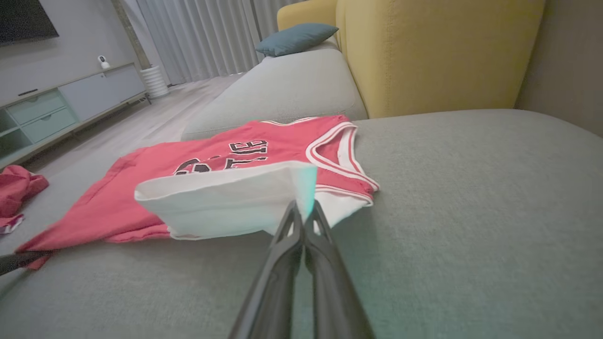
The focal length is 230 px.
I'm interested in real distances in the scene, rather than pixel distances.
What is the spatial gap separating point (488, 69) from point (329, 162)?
440 mm

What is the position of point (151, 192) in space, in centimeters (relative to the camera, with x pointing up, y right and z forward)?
(-0.3, -9.8, 15.0)

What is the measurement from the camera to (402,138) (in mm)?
339

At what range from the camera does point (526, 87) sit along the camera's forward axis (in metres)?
0.472

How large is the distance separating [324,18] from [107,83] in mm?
2348

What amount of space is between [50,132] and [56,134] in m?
0.048

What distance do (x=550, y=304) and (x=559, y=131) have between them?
294 mm

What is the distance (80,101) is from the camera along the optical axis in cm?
204.1

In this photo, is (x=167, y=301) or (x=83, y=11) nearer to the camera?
(x=167, y=301)

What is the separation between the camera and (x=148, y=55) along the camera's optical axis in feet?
10.608

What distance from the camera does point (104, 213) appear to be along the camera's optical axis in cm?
28.5

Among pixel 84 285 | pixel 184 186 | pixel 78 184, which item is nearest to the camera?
pixel 184 186

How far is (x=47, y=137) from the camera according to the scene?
1.777m

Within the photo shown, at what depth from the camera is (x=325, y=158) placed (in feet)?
0.953

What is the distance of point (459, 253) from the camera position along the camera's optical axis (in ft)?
0.602

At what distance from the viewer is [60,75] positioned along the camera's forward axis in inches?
85.40

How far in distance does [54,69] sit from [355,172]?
129.08 inches

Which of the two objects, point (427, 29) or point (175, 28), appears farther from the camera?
point (175, 28)

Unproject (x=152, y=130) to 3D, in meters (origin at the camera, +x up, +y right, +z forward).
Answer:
(0.493, -1.264, 1.951)

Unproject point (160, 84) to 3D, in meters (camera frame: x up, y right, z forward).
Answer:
(1.408, -1.907, 3.087)

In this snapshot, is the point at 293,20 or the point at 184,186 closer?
the point at 184,186

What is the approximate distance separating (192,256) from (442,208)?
0.245m

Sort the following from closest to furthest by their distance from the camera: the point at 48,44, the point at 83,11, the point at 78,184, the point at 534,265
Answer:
the point at 534,265 < the point at 78,184 < the point at 48,44 < the point at 83,11
